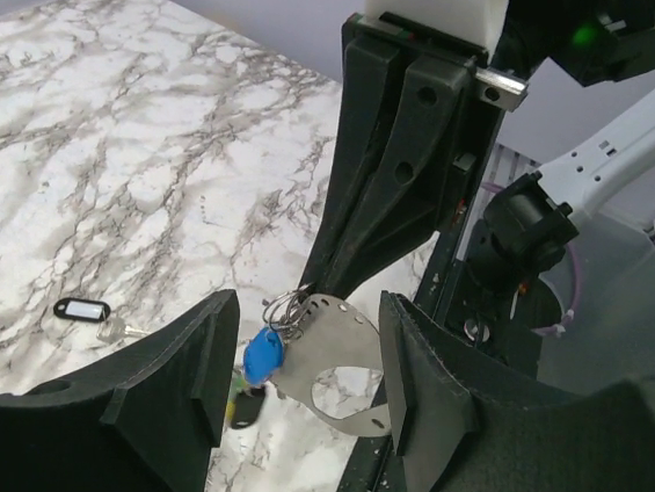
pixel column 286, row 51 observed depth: 0.817 m.
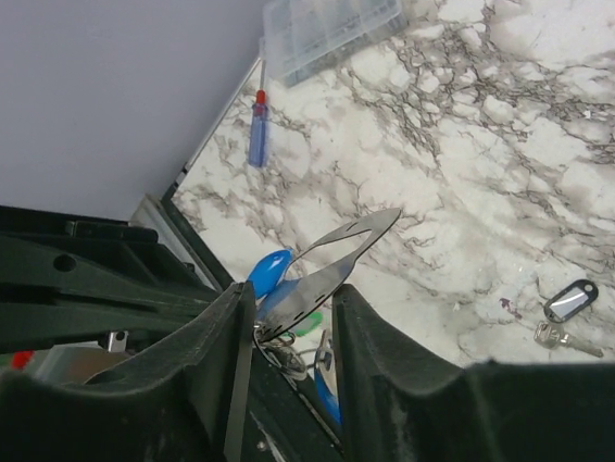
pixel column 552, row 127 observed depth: 0.417 m.
